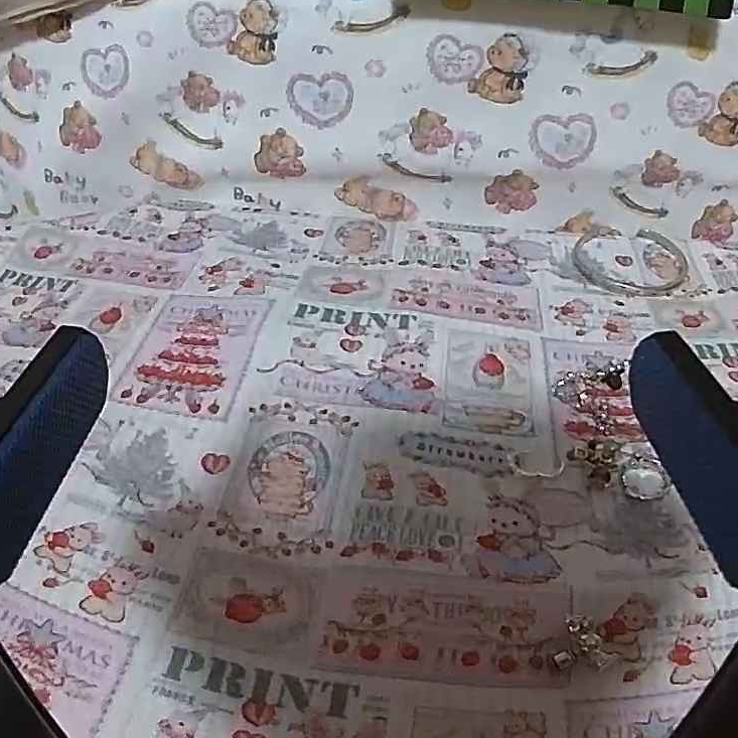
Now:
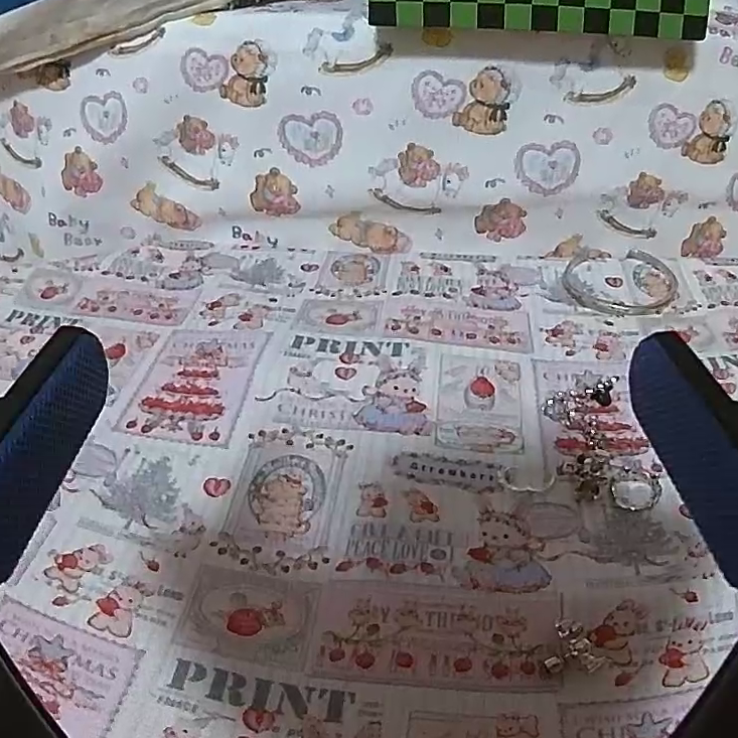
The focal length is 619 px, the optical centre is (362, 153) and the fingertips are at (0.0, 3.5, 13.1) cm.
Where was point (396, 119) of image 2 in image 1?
[409, 83]
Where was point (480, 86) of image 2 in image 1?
[498, 52]
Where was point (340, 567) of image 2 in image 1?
[345, 552]
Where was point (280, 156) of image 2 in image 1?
[287, 116]
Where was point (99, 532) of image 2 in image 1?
[91, 508]
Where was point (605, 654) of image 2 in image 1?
[615, 650]
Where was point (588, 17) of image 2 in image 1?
out of view
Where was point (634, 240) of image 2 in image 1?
[646, 219]
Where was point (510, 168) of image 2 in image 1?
[525, 139]
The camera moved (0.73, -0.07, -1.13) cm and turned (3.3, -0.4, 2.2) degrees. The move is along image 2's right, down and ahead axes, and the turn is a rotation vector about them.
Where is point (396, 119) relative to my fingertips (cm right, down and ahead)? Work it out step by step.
Match in image 1: (409, 83)
Lens distortion: small
Corrected for the turn = (409, 83) rotated by (-3.3, 0.4, -2.2) degrees = (411, 117)
Disparity in x = 411 − 396 = 15 px
Pixels from centre = 411 − 362 = 49 px
Depth = (focal length × move right − pixels from centre × move ahead) ÷ disparity = (619 × 0.73 − 49 × (-1.13)) ÷ 15 = (451.87 − (-55.37)) ÷ 15 = 507.24 ÷ 15 = 33.8 cm
Right of the camera = (x − centre x) × depth ÷ focal length = (396 − 362) × 33.8 ÷ 619 = 1.9 cm
Down from the camera = (y − centre y) × depth ÷ focal length = (119 − 153) × 33.8 ÷ 619 = -1.9 cm
From the fingertips = (right, down, depth) − fingertips = (1.9, -1.9, 33.8) − (0.0, 3.5, 13.1) = (1.9, -5.4, 20.7) cm
Would the fingertips close on that exact spot? no
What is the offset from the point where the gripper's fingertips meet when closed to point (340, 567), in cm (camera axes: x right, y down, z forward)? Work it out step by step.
Match in image 1: (345, 552)
Lens distortion: too large to triangulate
Depth by eye ≈ 16.4 cm
Right of the camera ≈ -0.7 cm
Down from the camera ≈ 13.1 cm
From the fingertips = (right, down, depth) − fingertips = (-0.7, 13.1, 16.4) − (0.0, 3.5, 13.1) = (-0.7, 9.6, 3.3) cm
Would the fingertips close on that exact spot? no
